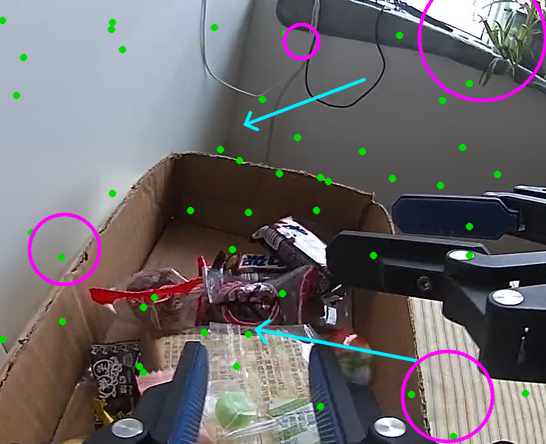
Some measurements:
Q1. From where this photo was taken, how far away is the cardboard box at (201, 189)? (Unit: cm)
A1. 30.8 cm

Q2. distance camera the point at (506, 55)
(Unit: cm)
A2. 55.5 cm

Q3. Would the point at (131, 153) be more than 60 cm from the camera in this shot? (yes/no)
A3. no

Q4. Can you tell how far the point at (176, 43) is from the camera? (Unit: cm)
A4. 36.1 cm

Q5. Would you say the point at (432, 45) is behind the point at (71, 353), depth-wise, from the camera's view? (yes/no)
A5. yes

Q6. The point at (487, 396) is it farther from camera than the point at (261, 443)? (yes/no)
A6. yes

